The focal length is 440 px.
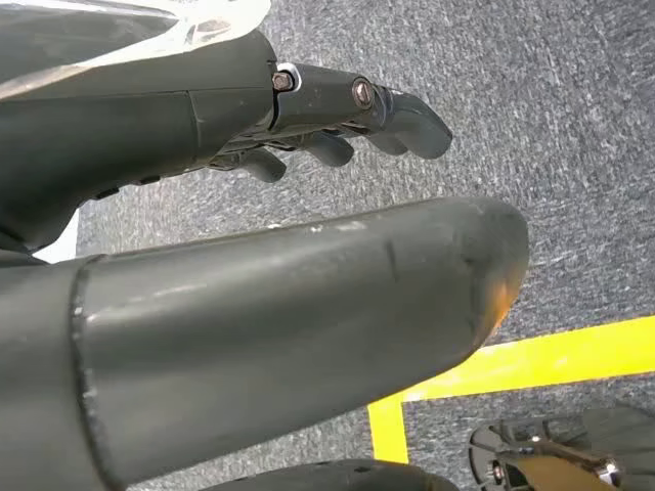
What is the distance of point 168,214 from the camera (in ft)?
3.500

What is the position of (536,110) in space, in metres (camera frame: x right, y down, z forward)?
(0.291, -0.187, 0.607)

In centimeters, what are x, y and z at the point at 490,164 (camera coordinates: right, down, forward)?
(23.5, -11.7, 63.0)

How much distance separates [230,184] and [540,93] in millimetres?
621

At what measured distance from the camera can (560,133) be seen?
58.2 centimetres

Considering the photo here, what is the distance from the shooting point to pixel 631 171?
525mm

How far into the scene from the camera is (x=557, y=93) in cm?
59.4

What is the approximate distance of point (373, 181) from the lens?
29.27 inches

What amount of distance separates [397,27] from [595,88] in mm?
356

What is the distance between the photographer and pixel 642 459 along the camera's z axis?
18.18 inches

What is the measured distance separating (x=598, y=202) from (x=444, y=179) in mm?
207

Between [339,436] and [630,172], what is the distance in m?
0.551

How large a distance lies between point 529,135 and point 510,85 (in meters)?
0.087

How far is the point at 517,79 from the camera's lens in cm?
63.1

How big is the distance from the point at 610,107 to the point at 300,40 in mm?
608

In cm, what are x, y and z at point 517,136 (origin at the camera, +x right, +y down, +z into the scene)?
(26.7, -15.3, 61.5)

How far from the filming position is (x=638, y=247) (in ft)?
1.664

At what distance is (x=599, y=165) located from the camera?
0.547m
